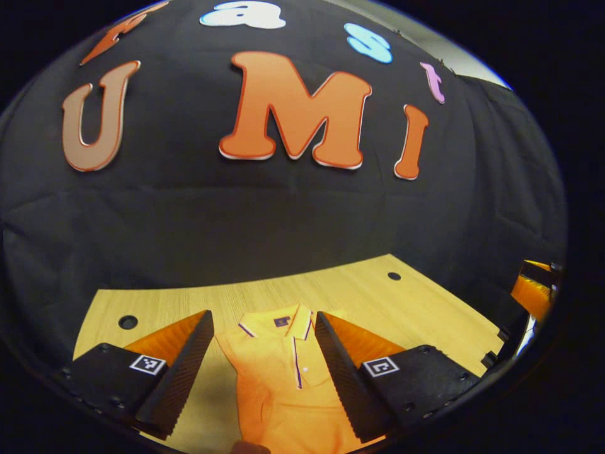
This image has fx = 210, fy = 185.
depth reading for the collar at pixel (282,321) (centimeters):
41
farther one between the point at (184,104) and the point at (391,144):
point at (391,144)
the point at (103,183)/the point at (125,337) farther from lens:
point at (103,183)
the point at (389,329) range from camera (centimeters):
41
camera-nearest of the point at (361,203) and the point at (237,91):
point at (237,91)
